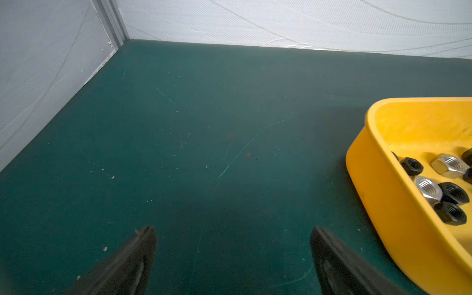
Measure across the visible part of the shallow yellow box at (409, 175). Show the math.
Actual span ≈ 15.1 cm
Edge pixels: (409, 98), (409, 277)
Apparent span = 277 − 98 = 179 px
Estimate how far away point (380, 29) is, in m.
0.342
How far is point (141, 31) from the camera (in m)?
0.371
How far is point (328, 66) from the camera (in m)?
0.330
